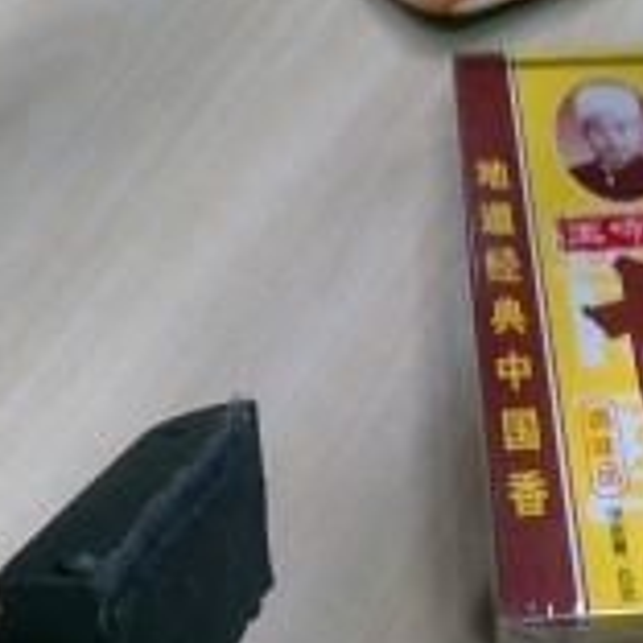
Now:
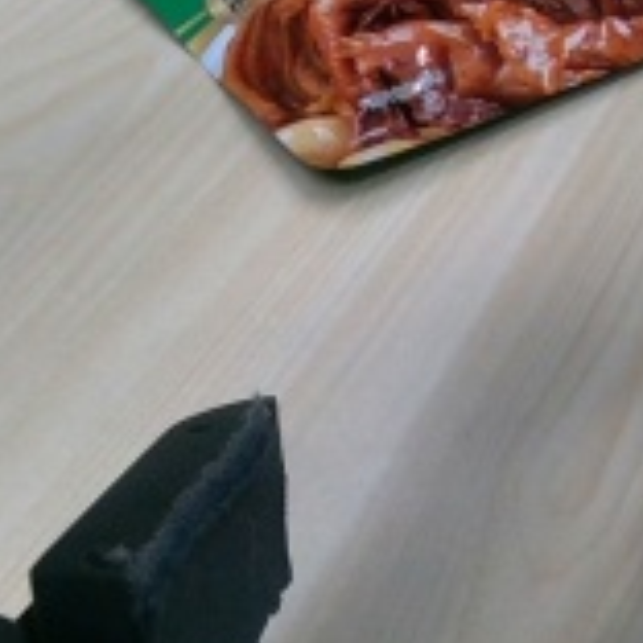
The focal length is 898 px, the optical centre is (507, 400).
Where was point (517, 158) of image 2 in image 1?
[623, 9]
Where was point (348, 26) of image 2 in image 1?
out of view
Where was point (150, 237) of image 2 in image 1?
[259, 82]
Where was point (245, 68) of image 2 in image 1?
out of view
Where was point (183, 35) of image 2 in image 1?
out of view
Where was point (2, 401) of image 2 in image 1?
[134, 244]
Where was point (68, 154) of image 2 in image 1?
out of view
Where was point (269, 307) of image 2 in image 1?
[392, 153]
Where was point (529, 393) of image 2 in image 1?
out of view
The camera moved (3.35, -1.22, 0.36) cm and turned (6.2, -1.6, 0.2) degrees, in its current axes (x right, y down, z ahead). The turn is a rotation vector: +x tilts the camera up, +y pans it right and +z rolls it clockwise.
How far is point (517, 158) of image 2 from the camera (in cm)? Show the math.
In image 1: (623, 9)
Lens distortion: small
With the camera's turn undone = (623, 9) rotated by (-6.2, 1.6, -0.2) degrees = (642, 118)
Disparity in x = 642 - 517 = 125 px
Pixels from centre = 642 - 507 = 135 px
Depth = (focal length * move right - pixels from centre * move ahead) / disparity = (898 * 3.35 - 135 * 0.36) / 125 = (3008.3 - 48.6) / 125 = 2959.7 / 125 = 23.7 cm
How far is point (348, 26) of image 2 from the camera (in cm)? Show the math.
In image 1: out of view, so can't triangulate
Depth by eye: about 24.7 cm
